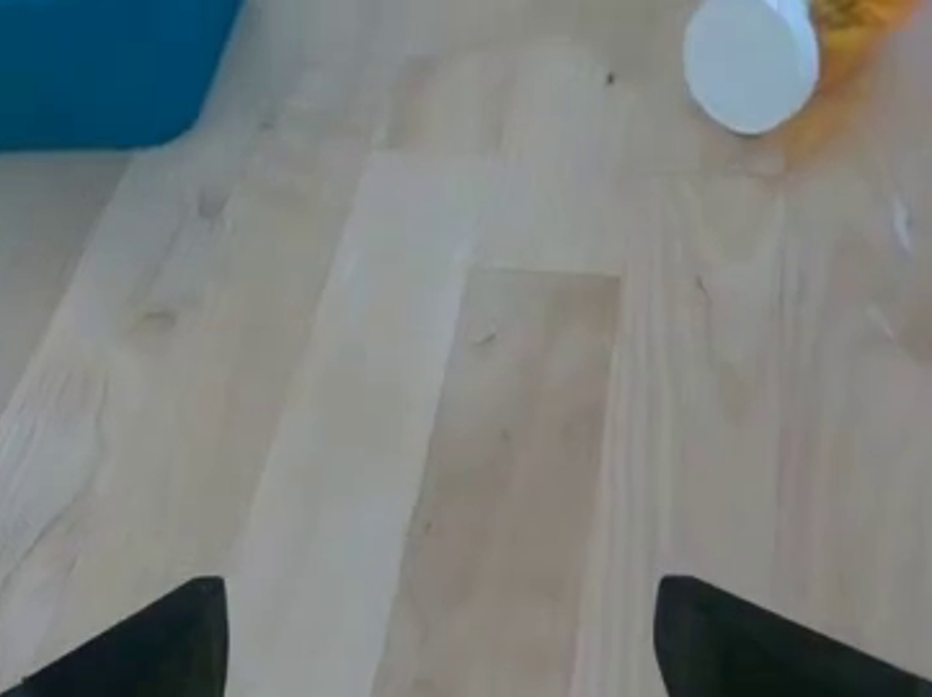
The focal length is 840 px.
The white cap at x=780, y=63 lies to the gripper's right.
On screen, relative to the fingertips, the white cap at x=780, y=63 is higher.
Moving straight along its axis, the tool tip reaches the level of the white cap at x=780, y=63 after 18.2 cm.
